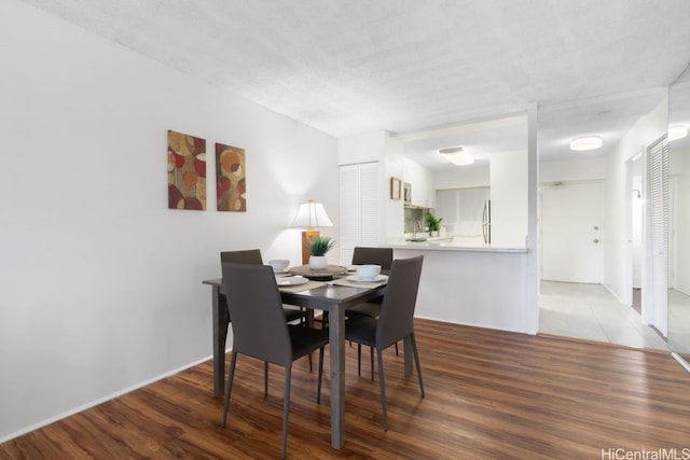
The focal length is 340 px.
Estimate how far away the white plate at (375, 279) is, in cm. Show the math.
Edge pixels: (346, 279), (388, 277)
True size ≈ 28.3 cm
Size in pixels = √((388 − 346)² + (279 − 277)²) = 42 px
Depth = focal length × true size ÷ size in pixels = 340 × 28.3 ÷ 42 = 229.1 cm
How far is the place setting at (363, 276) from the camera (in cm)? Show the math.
Edge pixels: (332, 281), (387, 281)
True size ≈ 35.9 cm
Size in pixels = 387 − 332 = 55 px
Depth = focal length × true size ÷ size in pixels = 340 × 35.9 ÷ 55 = 221.9 cm
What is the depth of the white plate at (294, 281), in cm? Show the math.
Edge pixels: (276, 282), (308, 279)
True size ≈ 20.9 cm
Size in pixels = √((308 − 276)² + (282 − 279)²) = 32 px
Depth = focal length × true size ÷ size in pixels = 340 × 20.9 ÷ 32 = 222.1 cm
